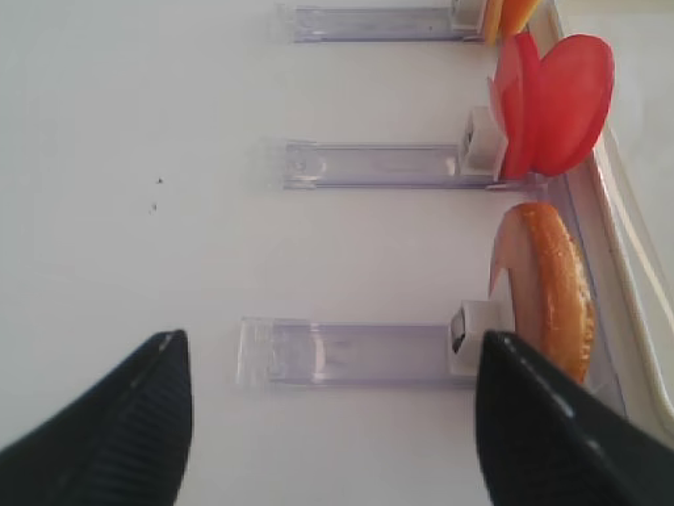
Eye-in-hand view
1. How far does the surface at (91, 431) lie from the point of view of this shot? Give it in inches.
The depth of the surface at (91, 431) is 3.3 in.
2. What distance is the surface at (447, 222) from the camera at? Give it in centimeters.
Looking through the camera, the surface at (447, 222) is about 37.9 cm away.
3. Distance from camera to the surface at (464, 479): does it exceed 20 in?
no
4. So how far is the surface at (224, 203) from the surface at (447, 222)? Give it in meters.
A straight line from the surface at (224, 203) to the surface at (447, 222) would be 0.134 m long.
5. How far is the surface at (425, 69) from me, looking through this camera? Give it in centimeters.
The surface at (425, 69) sits 44.9 cm from the camera.
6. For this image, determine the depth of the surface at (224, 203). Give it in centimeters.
Seen from the camera, the surface at (224, 203) lies at a depth of 38.7 cm.
